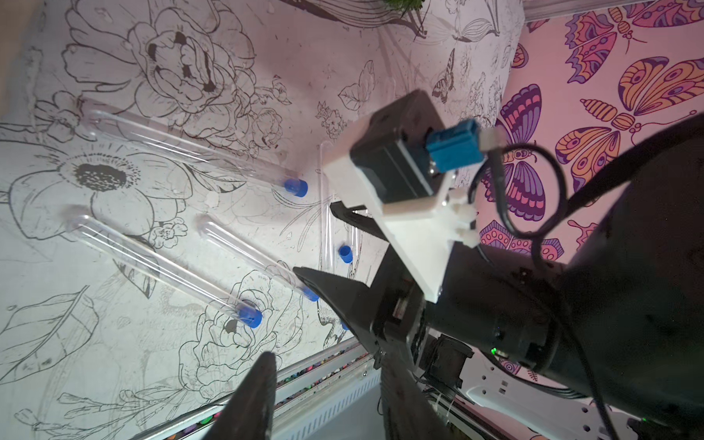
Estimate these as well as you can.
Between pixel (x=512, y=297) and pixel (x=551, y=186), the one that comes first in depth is pixel (x=512, y=297).
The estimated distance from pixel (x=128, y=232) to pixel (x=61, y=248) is 1.2 inches.
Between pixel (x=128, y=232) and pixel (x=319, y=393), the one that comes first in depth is pixel (x=128, y=232).
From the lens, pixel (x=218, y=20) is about 6.7 inches away.
